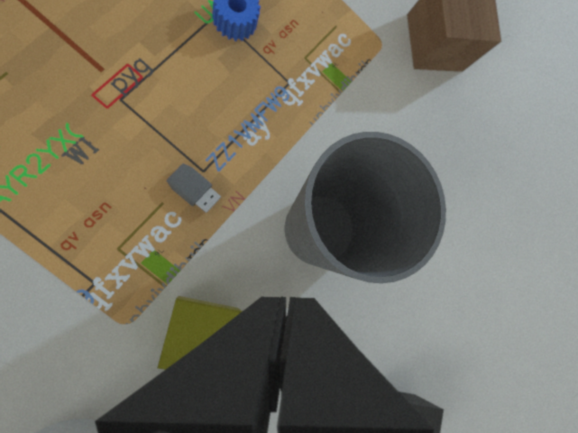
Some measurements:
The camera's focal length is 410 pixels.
[request] For the gripper to line up with the block at (x=192, y=327), what vertical move in the gripper's frame is needed? Measure in cm.
[reply] Down by 6.2 cm
[request] The plug within 9 cm of the fingers' ends? True or false?
[reply] False
[request] If the gripper were to line up with the gear, would it shift left or right?
[reply] Left
[request] lateral offset of the cup at (x=369, y=209) from the end effector's fingertips. Measure in cm.
[reply] Right by 3.9 cm
[request] Robot self-check: advance 9 cm in gripper direction; still short of the cup at (x=369, y=209)? True or false?
[reply] True
[request] What's the sideways correction so the jaws line up with the block at (x=192, y=327)? Measure in cm.
[reply] Left by 6.1 cm
[request] Report the distance the spot at pixel (x=555, y=373) lies ahead of the fingertips along the gripper's heading. Measure in cm.
[reply] 16.1 cm
